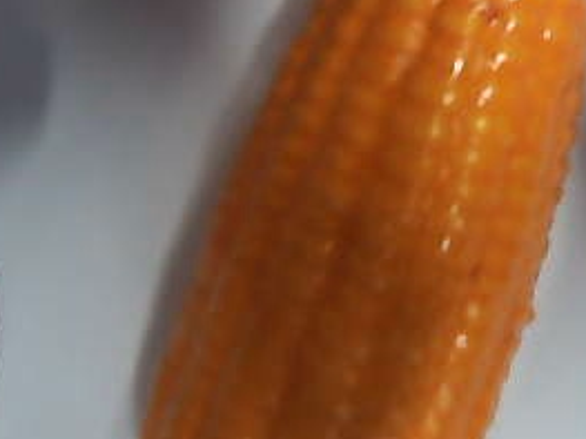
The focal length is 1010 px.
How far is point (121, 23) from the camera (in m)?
0.183
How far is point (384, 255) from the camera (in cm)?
14.2
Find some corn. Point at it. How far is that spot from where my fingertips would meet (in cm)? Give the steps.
Where the fingertips would meet: at (341, 303), depth ≈ 13.3 cm
Corn: at (373, 252), depth ≈ 14.3 cm
Forward = object depth − fingertip depth = 14.3 − 13.3 = 1.0 cm
Right of the fingertips ≈ 0.4 cm
Down from the fingertips ≈ -0.5 cm
Total distance = √(forward² + right² + down²) = √(1.0² + 0.4² + (-0.5)²) = 1.2 cm
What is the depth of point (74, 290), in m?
0.201
